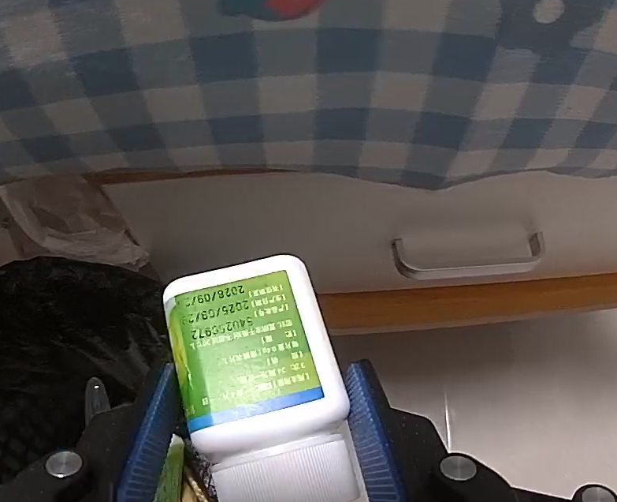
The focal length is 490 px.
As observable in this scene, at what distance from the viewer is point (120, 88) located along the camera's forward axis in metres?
0.113

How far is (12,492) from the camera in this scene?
0.062 metres

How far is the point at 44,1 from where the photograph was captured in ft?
0.281

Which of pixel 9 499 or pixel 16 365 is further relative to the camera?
pixel 16 365

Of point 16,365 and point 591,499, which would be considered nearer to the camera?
point 591,499

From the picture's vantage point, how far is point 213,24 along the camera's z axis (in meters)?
0.099

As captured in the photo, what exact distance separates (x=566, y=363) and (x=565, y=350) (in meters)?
0.016

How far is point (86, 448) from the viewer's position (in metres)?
0.079

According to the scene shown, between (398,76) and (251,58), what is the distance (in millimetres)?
38

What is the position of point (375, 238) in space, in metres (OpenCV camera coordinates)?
(0.039, -0.007, 0.283)

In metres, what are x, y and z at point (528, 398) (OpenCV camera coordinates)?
(0.250, 0.164, 0.491)

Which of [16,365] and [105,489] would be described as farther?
[16,365]

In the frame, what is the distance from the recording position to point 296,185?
0.755 ft

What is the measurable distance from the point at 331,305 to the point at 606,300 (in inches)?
9.72

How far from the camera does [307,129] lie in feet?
0.448

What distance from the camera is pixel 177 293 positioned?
12.1 centimetres

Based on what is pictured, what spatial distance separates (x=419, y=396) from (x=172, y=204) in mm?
363

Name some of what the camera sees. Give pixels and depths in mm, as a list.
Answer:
- green label (254,362): 114 mm
- metal handle (469,270): 292 mm
- blue checked cloth (254,72): 114 mm
